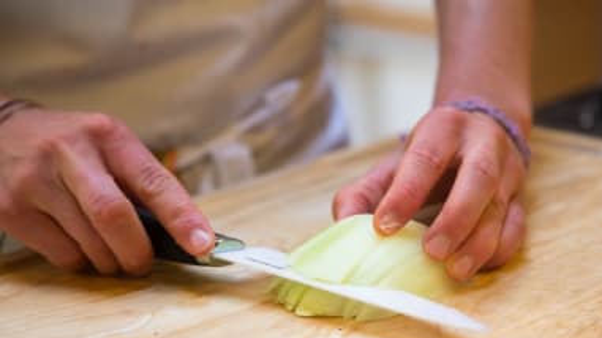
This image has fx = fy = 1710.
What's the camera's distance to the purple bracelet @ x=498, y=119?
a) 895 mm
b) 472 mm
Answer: a
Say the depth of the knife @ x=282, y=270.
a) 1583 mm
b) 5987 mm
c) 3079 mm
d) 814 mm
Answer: d
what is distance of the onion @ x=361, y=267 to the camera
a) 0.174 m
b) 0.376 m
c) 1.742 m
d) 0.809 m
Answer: d
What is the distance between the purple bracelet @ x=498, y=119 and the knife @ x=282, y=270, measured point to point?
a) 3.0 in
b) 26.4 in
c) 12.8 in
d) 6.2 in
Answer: d
